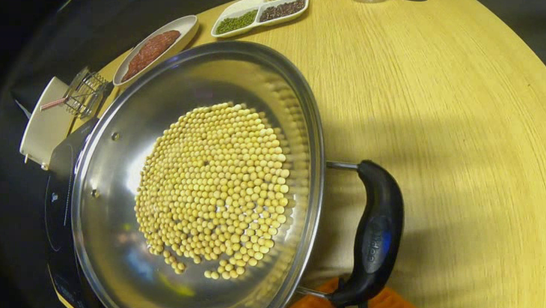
Query: farther from camera: the spot at (360, 186) or the spot at (404, 44)?
Result: The spot at (404, 44)
Query: From the camera's point of view, is the desk located at (464, 130) more than 3 inches away? If it isn't there, say "absent".
Result: Yes
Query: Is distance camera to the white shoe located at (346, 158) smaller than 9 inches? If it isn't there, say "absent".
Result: absent
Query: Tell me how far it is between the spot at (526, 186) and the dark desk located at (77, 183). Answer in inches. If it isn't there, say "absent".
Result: absent
